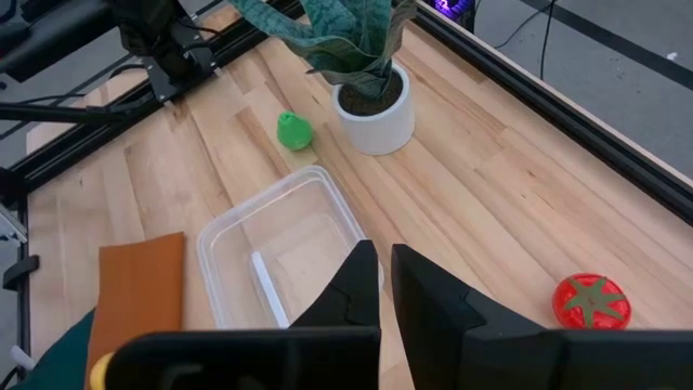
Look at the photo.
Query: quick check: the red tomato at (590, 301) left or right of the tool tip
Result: The answer is right.
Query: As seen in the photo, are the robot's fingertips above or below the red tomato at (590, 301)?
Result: The robot's fingertips appear above the red tomato at (590, 301) in the photo.
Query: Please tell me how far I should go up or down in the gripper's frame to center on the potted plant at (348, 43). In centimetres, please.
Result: It's 7.5 cm up in the gripper's frame.
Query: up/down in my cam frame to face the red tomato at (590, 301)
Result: Should be down.
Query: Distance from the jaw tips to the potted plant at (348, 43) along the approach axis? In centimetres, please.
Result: Close to 23.5 cm.
